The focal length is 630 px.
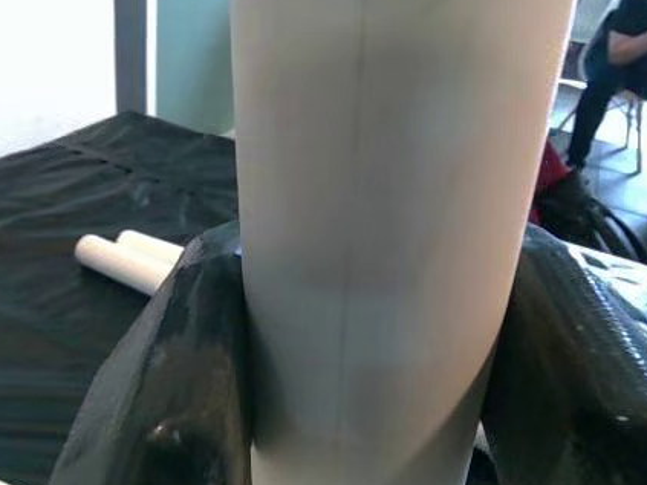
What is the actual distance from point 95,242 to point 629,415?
0.615 meters

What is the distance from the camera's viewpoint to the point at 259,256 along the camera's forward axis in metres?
0.068

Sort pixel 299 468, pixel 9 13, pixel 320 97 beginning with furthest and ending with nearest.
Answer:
pixel 9 13 > pixel 299 468 > pixel 320 97

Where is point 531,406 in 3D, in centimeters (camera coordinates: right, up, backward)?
(2.2, -1.7, -6.7)

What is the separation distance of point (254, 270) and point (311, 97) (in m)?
0.022

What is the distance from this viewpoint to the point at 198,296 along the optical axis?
7.0 centimetres

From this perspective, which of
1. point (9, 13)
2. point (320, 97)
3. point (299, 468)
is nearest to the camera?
point (320, 97)

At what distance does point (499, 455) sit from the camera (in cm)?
7.8

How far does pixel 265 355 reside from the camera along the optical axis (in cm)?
7.4

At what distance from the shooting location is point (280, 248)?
6.5 cm

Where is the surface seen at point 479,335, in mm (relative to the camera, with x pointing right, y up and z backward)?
(17, -10, -70)

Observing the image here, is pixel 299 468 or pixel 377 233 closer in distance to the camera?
pixel 377 233

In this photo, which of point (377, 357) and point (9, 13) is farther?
point (9, 13)

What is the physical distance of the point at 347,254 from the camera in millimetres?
62

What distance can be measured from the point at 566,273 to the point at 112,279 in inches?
22.72

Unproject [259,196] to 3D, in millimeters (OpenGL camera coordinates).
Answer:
(-7, 5, -64)

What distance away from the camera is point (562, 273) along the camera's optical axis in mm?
71

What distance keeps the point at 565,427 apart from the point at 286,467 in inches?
1.46

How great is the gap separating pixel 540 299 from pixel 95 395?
4.8 centimetres

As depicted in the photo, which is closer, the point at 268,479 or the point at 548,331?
the point at 548,331

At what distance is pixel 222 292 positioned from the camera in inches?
2.81

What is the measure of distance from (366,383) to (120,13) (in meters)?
1.066

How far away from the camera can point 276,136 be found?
2.38 inches
